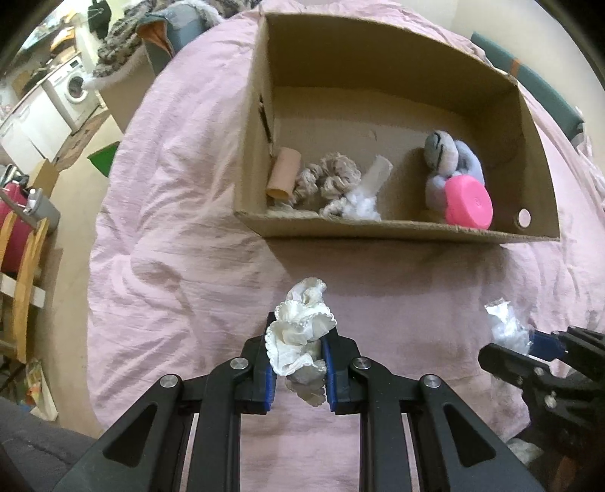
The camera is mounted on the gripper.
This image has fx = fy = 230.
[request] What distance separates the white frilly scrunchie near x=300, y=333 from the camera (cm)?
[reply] around 9.2 centimeters
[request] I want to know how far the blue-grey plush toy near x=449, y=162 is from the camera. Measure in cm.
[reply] around 15.6 centimeters
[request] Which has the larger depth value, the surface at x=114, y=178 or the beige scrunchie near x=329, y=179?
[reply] the surface at x=114, y=178
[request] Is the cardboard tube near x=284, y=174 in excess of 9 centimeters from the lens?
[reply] yep
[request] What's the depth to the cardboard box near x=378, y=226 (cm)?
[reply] around 11.3 centimeters
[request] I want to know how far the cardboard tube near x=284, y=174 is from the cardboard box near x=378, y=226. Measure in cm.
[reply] around 10.5 centimeters
